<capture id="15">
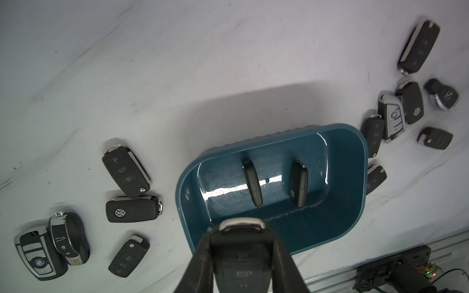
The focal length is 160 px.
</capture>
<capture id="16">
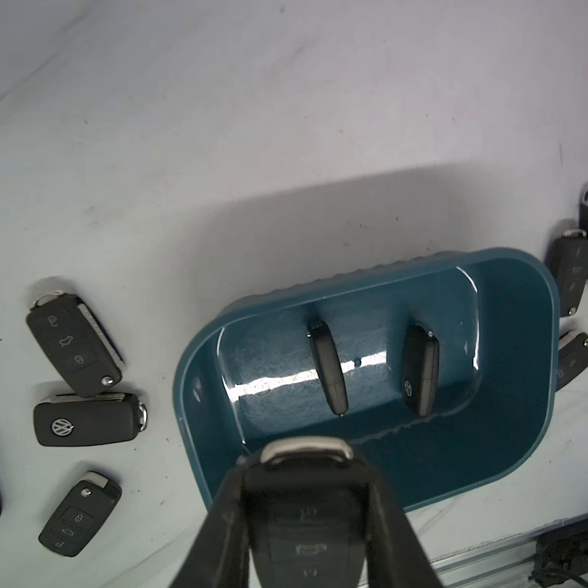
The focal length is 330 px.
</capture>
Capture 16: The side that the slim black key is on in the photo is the left.
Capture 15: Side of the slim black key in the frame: left.
